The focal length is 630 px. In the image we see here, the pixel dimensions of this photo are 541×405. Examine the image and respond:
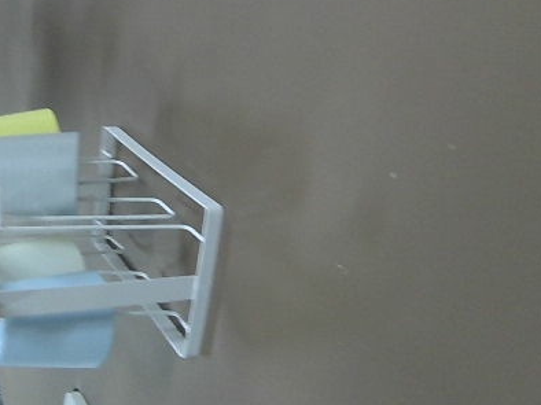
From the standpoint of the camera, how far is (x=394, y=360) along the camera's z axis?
33.8 cm

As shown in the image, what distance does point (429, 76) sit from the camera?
31.3 centimetres

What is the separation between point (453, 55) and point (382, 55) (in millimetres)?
46

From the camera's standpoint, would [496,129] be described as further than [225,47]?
No

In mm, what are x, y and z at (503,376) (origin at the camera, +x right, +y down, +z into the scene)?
(100, 75, 286)

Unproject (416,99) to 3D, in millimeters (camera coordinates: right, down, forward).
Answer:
(72, -51, 320)

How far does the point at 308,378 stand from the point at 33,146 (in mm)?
262

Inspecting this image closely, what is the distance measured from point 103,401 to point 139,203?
24.8 cm

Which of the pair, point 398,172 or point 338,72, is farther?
point 338,72

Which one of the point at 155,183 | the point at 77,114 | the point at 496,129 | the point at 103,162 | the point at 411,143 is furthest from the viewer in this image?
the point at 77,114

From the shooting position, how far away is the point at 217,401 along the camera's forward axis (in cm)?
49.2

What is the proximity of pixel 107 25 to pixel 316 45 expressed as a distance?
36.1 centimetres

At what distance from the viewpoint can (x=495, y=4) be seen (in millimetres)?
282

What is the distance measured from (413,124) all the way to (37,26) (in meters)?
0.73

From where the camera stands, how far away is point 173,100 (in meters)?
0.54

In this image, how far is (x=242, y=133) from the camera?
1.481 ft

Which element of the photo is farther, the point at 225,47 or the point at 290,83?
the point at 225,47

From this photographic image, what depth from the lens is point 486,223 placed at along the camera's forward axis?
290 millimetres

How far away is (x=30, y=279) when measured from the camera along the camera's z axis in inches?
18.87

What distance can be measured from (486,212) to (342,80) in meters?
0.12

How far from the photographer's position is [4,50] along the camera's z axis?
1.07 meters

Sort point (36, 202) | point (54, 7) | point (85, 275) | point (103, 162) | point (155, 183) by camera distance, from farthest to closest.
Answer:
1. point (54, 7)
2. point (103, 162)
3. point (155, 183)
4. point (85, 275)
5. point (36, 202)

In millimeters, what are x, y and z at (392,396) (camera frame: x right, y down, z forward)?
(63, 101, 341)
